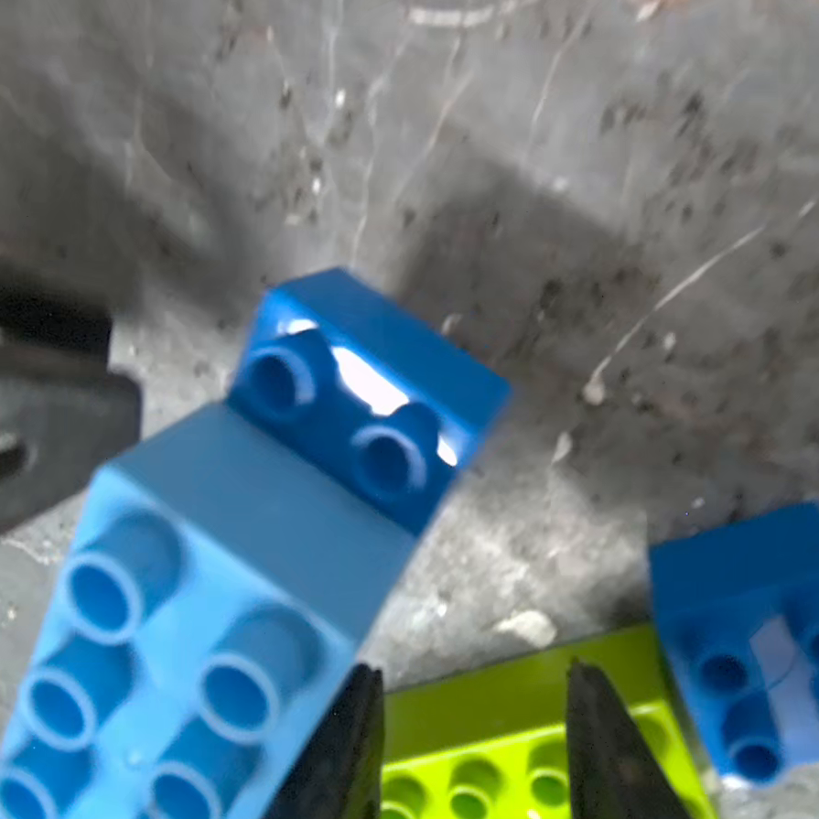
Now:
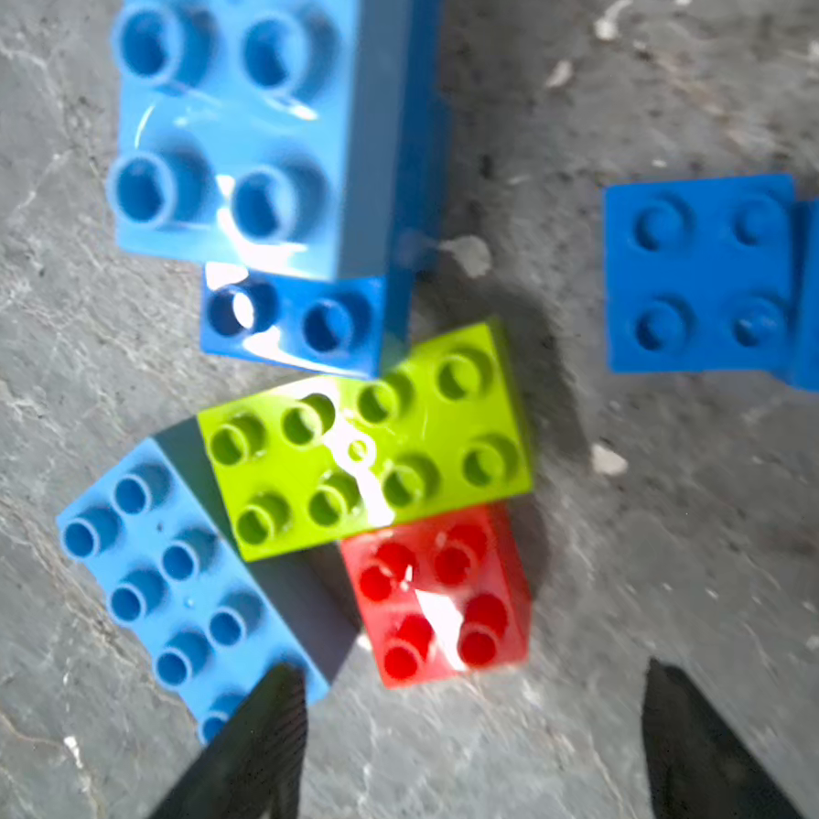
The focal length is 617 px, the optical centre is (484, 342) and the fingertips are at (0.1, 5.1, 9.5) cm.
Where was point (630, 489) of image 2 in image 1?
[773, 799]
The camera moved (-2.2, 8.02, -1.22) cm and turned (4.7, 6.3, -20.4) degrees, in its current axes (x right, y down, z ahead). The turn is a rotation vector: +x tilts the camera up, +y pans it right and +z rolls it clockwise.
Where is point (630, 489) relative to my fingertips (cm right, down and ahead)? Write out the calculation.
Same point in image 1: (773, 799)
Lens distortion: small
With the camera's turn undone = (773, 799) rotated by (-4.7, -6.3, 20.4) degrees = (523, 931)
Disparity in y = 931 − 489 = 442 px
Pixels from centre = 931 − 342 = 589 px
Depth = (focal length × move down − pixels from centre × move ahead) ÷ disparity = (617 × 8.02 − 589 × (-1.22)) ÷ 442 = (4948.34 − (-718.58)) ÷ 442 = 5666.92 ÷ 442 = 12.8 cm
Right of the camera ≈ 3.0 cm
Down from the camera ≈ 2.8 cm
Offset = (right, down, depth) − fingertips = (3.0, 2.8, 12.8) − (0.1, 5.1, 9.5) = (2.9, -2.3, 3.3) cm
Between the fingers? no
